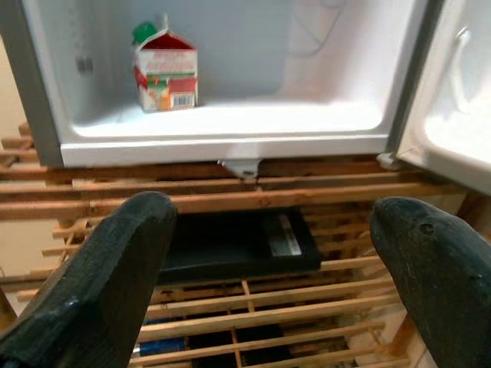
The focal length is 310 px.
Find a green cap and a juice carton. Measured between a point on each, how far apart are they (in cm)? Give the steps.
Green cap: at (146, 30), depth: about 35.4 cm
Juice carton: at (166, 59), depth: about 35.6 cm
Offset across the image: about 4.0 cm
Depth offset = 35.6 - 35.4 = 0.2 cm
Straight-line distance = sqrt(offset across the image^2 + depth offset^2) = sqrt(4.0^2 + 0.2^2) = 4.0 cm
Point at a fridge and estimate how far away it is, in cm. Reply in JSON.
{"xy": [304, 78], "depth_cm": 51.0}
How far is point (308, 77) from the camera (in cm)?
50.8
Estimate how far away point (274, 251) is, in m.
0.445
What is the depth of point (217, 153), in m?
0.338
